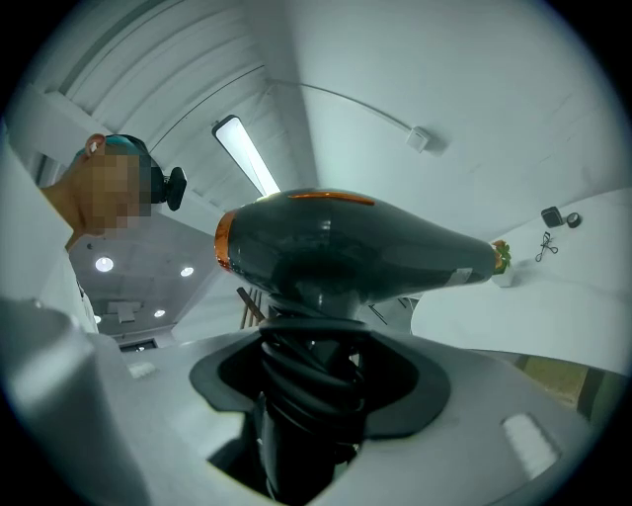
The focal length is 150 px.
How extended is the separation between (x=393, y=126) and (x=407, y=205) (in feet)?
1.703

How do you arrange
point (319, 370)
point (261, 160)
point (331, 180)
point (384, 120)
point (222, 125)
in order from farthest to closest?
point (331, 180) → point (261, 160) → point (222, 125) → point (384, 120) → point (319, 370)

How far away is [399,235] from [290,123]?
5.435ft

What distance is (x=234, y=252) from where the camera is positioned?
88 mm

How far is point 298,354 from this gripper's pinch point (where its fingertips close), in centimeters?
3.0

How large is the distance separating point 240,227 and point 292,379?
3.73 inches

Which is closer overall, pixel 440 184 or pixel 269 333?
pixel 269 333

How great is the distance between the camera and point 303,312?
0.087 m

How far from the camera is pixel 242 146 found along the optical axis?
2.809ft

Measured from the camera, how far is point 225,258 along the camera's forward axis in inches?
3.69

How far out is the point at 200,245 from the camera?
98.84 inches

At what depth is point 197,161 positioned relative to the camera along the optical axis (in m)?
0.933

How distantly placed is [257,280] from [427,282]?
113 mm

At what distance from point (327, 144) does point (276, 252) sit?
1335 millimetres

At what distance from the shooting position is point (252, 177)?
113.2 centimetres

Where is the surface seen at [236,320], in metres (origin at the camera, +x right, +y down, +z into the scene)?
(-1.657, 1.475, 2.787)

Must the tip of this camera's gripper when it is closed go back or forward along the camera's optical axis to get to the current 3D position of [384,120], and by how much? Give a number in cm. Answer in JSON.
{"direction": "forward", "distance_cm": 44.5}

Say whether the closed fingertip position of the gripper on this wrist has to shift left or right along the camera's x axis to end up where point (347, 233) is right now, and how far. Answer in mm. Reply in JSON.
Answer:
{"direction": "right", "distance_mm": 25}

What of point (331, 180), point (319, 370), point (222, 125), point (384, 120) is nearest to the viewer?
point (319, 370)

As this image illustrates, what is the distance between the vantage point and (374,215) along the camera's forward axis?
3.41 inches

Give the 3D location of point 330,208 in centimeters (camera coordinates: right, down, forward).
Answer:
(0.9, -2.5, 8.4)

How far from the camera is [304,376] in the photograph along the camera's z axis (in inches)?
2.71

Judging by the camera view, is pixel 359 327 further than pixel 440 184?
No

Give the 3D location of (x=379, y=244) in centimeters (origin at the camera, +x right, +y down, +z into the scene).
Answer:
(3.8, -0.4, 8.4)

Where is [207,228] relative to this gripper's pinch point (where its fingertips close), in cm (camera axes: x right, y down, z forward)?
(-108.2, -28.2, 121.8)

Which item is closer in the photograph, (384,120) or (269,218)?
(269,218)

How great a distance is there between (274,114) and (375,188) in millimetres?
1169
